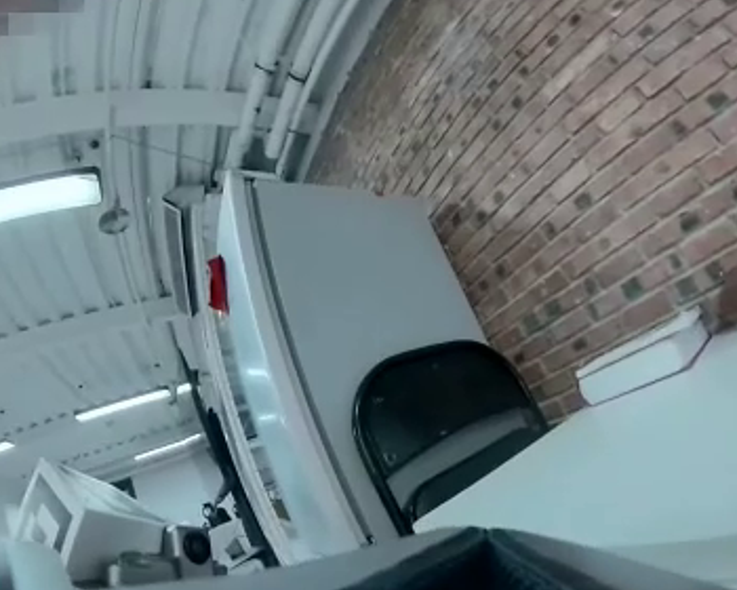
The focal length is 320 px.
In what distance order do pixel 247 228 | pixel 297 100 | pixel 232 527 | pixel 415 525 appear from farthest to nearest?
pixel 232 527 > pixel 297 100 > pixel 247 228 > pixel 415 525

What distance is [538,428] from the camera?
25.21 inches

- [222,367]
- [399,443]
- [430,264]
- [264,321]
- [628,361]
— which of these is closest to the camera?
[628,361]

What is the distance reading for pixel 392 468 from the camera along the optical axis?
0.501 metres

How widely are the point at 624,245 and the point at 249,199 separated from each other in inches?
33.38

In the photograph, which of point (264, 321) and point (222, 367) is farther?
point (222, 367)

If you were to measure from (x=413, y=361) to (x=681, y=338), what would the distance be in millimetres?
487

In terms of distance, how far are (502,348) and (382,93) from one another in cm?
122.1

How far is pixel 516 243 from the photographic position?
0.815 metres

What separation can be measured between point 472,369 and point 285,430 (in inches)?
16.16

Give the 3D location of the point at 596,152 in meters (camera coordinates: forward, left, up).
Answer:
(0.608, -0.487, 0.362)

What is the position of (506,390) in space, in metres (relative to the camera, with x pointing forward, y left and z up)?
(0.669, -0.312, -0.218)

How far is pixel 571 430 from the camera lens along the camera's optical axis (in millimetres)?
321

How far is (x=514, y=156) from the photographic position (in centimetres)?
81.2

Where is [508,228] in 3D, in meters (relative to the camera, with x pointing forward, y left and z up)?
(0.841, -0.372, 0.198)

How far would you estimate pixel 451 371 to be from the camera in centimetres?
65.6

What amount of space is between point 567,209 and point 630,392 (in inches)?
20.12

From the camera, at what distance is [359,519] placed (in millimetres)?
481

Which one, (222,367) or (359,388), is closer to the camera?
(359,388)

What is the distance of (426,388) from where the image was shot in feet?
2.012

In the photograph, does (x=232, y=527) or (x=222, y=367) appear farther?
(x=232, y=527)

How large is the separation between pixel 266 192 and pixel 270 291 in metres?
0.278

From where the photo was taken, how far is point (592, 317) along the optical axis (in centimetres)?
62.2
